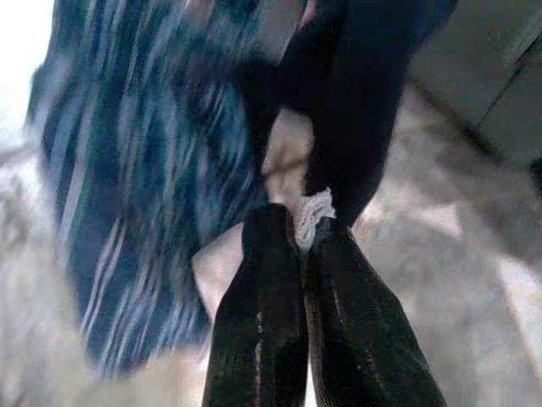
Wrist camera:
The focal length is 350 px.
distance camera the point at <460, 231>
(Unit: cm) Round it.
approximately 86cm
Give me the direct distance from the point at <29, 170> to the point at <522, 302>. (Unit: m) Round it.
approximately 1.30m
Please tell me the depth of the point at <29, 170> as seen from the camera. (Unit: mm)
approximately 957mm
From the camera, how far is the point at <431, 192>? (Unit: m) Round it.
approximately 0.93m
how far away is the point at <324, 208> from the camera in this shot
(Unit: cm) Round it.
approximately 9cm
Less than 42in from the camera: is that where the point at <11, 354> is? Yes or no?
yes
